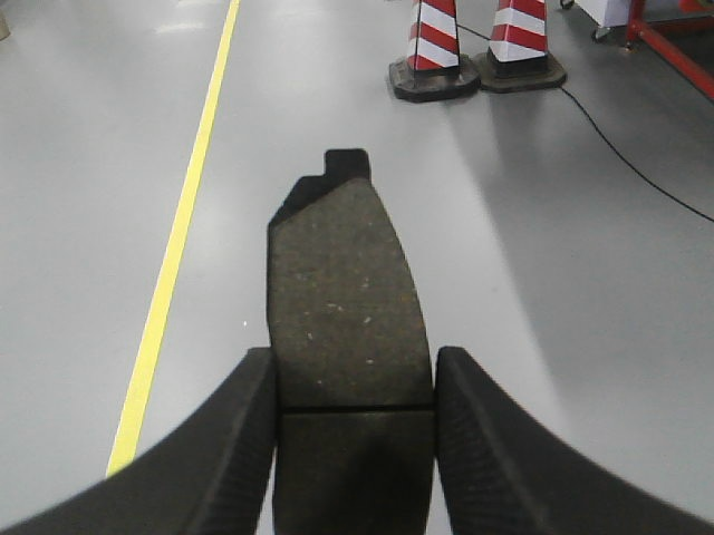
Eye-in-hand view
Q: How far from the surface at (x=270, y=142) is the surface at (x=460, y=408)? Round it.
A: approx. 2.2 metres
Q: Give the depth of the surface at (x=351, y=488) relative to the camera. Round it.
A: approx. 0.1 metres
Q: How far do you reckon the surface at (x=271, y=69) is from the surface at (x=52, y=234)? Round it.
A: approx. 1.3 metres
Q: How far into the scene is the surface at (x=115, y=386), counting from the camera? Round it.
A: approx. 1.4 metres
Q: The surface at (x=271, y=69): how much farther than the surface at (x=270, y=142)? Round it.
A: approx. 0.5 metres
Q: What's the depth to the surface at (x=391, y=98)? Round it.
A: approx. 2.4 metres
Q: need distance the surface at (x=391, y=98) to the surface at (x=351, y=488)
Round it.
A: approx. 2.4 metres
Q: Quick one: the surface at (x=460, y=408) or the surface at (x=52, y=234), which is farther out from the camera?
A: the surface at (x=52, y=234)
